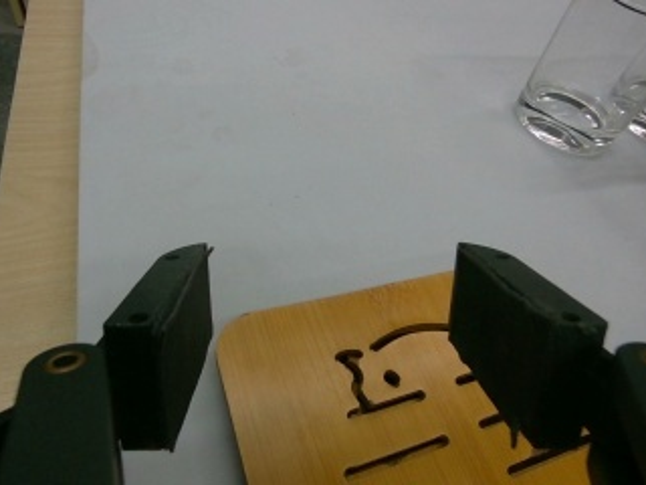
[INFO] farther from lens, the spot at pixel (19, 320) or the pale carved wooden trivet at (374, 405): spot at pixel (19, 320)
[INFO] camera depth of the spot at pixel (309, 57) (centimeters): 30.2
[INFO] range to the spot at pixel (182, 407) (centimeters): 7.8
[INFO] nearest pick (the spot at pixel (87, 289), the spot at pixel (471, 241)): spot at pixel (87, 289)
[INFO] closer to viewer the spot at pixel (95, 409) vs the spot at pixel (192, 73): spot at pixel (95, 409)
